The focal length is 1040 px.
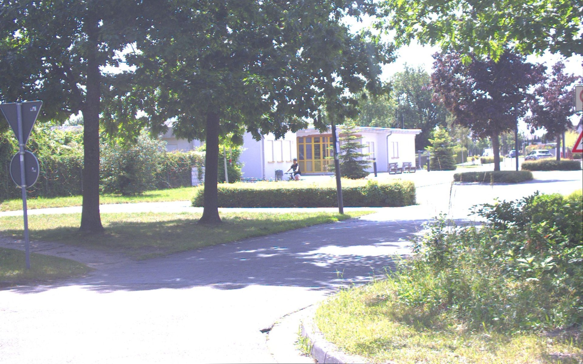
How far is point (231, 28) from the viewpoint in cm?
2325

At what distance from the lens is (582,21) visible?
12.2 m

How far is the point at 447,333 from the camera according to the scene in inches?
351

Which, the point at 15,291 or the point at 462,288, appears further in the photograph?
the point at 15,291

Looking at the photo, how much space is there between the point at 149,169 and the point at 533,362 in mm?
35415

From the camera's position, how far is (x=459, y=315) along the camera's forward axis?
9548 mm

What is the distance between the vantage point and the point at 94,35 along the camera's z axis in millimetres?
19222

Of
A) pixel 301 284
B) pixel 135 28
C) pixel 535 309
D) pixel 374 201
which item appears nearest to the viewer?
pixel 535 309

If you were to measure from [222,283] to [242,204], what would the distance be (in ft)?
63.1

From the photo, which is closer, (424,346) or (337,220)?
(424,346)

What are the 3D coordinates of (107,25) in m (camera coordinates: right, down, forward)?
(-3.82, -3.19, 21.82)

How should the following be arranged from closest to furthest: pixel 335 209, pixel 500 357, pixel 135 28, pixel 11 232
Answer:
pixel 500 357 < pixel 135 28 < pixel 11 232 < pixel 335 209

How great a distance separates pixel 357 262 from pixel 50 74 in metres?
8.55

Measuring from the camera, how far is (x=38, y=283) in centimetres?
1541

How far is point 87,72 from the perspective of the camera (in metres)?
21.9

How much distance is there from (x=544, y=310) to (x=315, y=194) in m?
24.8

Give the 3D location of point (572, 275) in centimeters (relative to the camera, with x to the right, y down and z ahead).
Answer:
(289, 98, 1059)

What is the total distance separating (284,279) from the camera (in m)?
14.8

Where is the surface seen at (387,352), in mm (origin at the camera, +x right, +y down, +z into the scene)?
(767, 1354, 8118)

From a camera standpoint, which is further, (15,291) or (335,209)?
(335,209)

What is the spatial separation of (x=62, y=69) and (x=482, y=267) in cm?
1500

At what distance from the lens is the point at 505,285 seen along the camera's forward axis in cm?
971

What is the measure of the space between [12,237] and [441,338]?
17.0m
